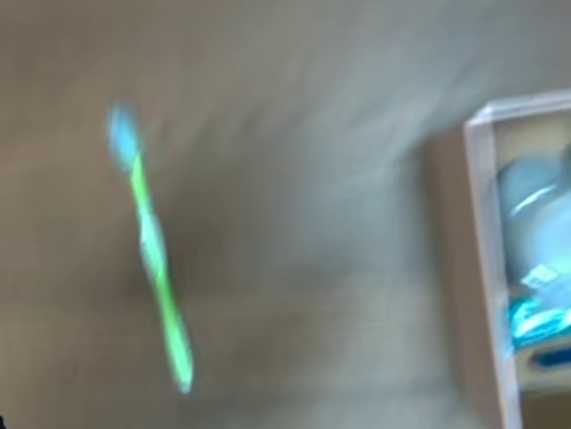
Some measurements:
point column 216, row 305 distance from viewpoint: 397 mm.
camera depth of the toothbrush at column 153, row 269: 397 mm.
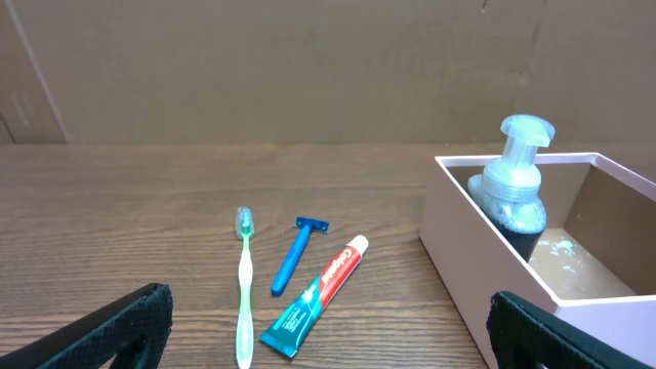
the toothbrush at column 244, row 290 distance from viewpoint: 304 mm.
camera depth of point column 422, row 274: 338 mm.
